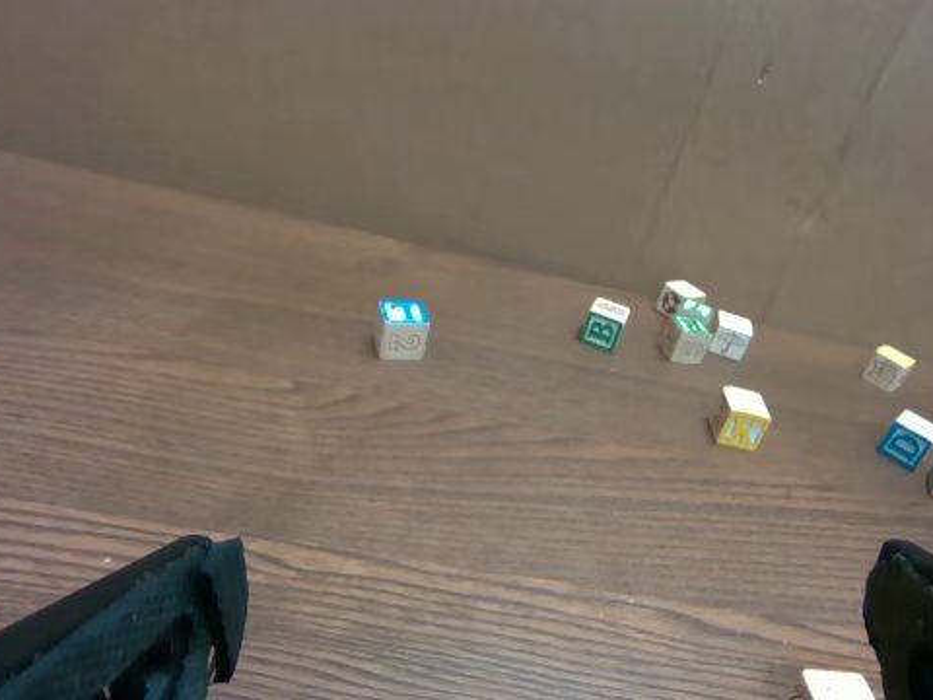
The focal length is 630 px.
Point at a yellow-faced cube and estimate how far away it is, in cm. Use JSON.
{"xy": [741, 419], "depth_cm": 43.2}
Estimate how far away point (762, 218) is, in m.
0.60
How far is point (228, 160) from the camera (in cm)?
58.3
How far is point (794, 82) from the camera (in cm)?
54.4
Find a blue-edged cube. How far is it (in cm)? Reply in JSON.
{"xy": [914, 434], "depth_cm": 47.0}
